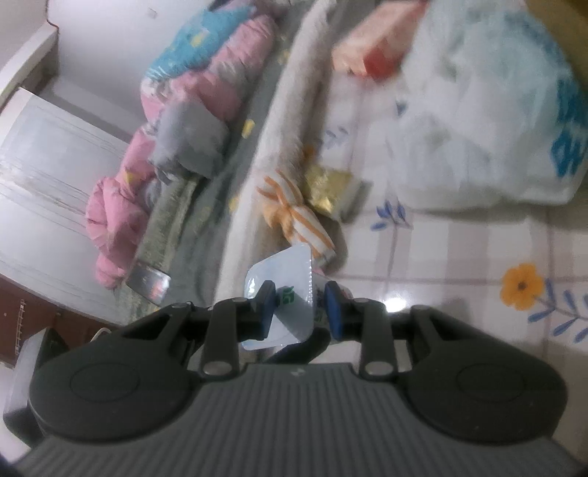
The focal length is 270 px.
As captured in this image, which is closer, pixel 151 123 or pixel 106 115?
pixel 151 123

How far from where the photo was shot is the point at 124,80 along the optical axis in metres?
2.562

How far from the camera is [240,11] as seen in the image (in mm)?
918

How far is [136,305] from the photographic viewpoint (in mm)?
590

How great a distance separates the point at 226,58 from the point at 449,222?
3.482 ft

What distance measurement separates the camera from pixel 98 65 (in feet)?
7.400

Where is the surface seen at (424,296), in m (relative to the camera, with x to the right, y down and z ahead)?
(0.109, 0.063, 0.217)

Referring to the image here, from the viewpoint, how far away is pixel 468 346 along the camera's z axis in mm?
58

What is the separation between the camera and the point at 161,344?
2.43 inches

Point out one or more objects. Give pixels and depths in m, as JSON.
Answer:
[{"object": "white plastic bag", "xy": [478, 110], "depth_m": 0.132}, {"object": "orange striped cloth roll", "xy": [294, 217], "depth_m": 0.319}, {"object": "gold box", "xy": [331, 193], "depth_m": 0.316}]

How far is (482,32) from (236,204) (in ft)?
1.300

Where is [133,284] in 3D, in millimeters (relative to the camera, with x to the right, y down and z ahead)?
(-436, 158, 615)

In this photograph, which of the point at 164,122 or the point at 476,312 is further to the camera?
the point at 164,122

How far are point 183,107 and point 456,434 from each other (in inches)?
28.91

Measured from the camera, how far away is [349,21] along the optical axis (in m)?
0.643

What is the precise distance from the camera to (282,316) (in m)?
0.129

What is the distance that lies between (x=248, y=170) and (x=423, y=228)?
32.8 cm

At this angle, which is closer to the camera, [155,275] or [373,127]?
[373,127]
